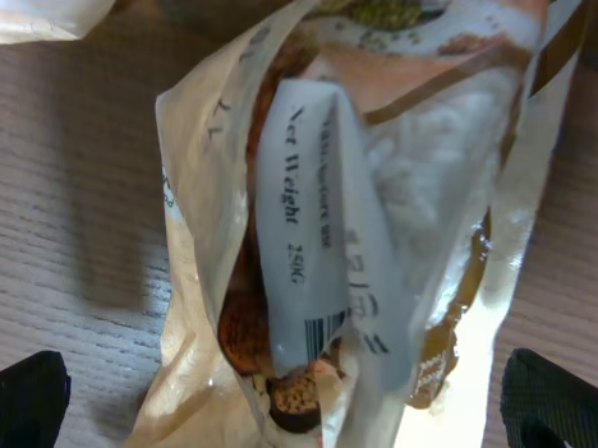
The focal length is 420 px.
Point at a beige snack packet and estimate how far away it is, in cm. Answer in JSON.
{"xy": [418, 88], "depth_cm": 5.0}
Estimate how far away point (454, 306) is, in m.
0.11
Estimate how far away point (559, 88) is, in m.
0.09
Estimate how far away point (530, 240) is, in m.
0.11
